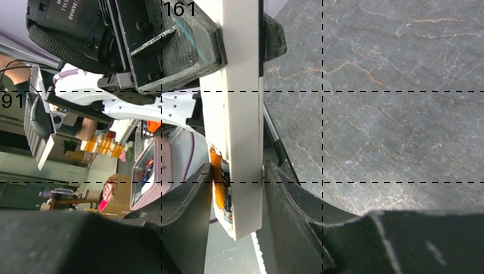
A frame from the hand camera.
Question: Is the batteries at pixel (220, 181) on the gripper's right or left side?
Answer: Left

